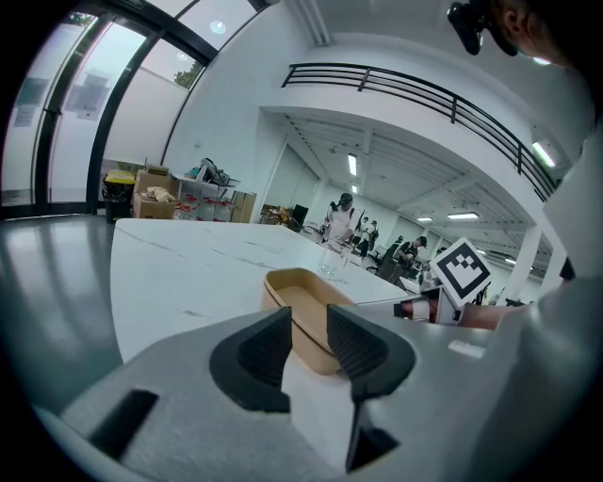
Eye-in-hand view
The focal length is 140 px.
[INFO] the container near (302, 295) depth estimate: 0.26 meters
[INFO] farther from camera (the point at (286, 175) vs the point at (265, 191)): the point at (286, 175)
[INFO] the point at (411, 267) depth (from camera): 2.48 meters
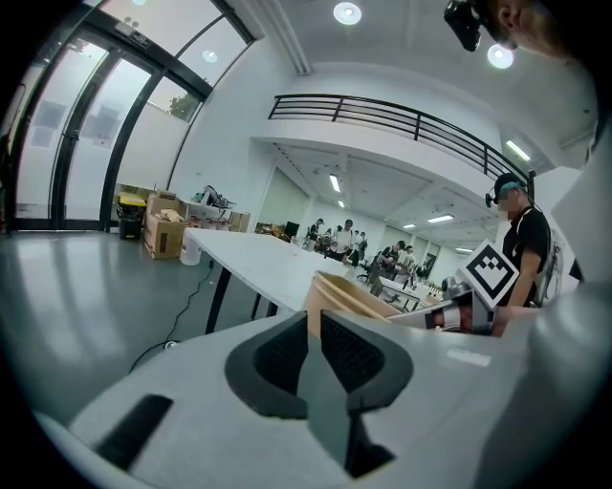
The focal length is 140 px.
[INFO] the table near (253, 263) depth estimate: 0.51 meters
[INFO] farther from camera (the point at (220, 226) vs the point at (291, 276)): the point at (220, 226)
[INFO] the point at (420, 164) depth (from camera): 1.71 meters
